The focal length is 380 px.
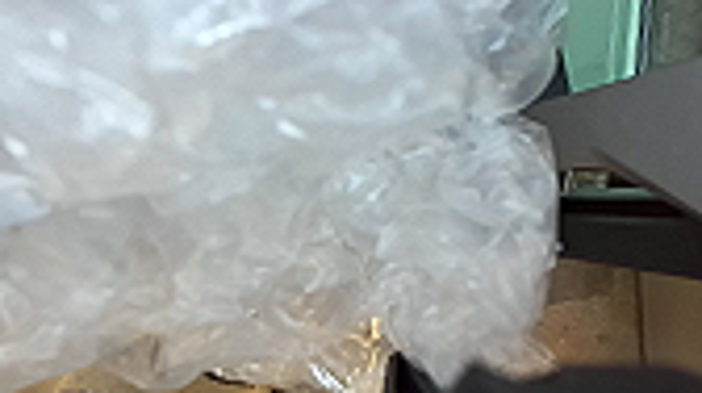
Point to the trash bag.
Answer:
[315, 190]

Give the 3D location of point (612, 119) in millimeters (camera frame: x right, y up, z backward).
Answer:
(126, 37, -182)

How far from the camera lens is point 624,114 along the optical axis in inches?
7.06

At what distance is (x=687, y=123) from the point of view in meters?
0.163

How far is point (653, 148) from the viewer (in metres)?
0.171

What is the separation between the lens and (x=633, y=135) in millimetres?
177

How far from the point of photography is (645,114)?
0.570ft

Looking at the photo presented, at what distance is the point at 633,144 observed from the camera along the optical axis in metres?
0.176

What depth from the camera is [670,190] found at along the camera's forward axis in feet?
0.542

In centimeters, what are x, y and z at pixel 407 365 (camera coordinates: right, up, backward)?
(1.5, -4.6, -10.3)

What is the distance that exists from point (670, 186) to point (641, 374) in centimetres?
15.7

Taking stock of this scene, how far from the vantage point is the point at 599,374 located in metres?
0.050
